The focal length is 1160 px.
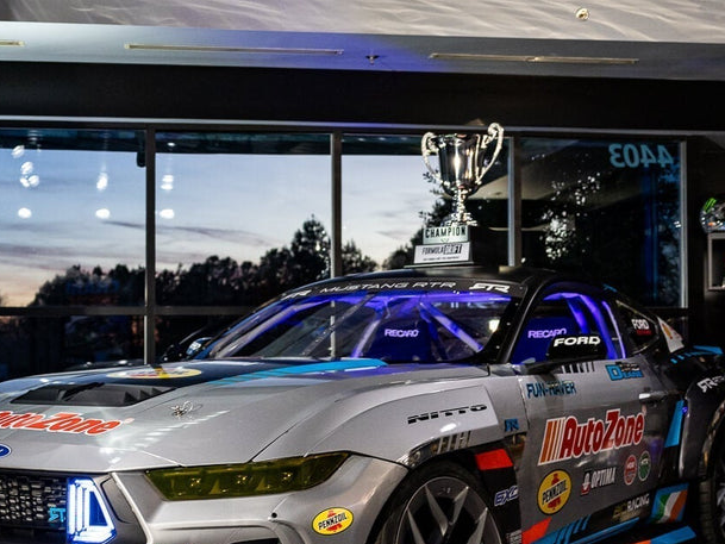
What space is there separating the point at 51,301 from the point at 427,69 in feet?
10.3

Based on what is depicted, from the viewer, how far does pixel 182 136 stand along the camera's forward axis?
27.7 ft

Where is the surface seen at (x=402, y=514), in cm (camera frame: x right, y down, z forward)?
(12, 72, 341)

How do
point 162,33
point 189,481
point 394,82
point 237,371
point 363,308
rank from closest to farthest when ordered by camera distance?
1. point 189,481
2. point 237,371
3. point 363,308
4. point 162,33
5. point 394,82

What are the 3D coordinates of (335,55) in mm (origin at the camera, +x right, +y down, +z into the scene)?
(-187, -1398, 7567)

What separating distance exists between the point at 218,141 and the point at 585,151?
2.84 meters

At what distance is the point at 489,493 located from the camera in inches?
149

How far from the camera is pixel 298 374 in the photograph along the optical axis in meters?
3.69

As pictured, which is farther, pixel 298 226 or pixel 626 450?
pixel 298 226

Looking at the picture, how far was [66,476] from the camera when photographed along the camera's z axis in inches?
122

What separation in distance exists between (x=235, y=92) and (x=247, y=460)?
5085mm

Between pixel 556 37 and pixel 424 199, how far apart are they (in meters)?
2.38

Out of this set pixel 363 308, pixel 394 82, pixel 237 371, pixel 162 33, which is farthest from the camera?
pixel 394 82

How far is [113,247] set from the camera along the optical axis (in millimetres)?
8545

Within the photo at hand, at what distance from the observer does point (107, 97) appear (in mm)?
7699

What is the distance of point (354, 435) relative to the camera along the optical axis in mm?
3342

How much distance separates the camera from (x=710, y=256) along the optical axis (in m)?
8.75

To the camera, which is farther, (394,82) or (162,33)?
(394,82)

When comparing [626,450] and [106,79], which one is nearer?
[626,450]

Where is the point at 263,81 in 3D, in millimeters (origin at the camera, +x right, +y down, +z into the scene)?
(-683, -1296, 7936)

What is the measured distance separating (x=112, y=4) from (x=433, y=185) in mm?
3475

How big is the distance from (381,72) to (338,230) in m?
1.16

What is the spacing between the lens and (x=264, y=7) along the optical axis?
6.93 m
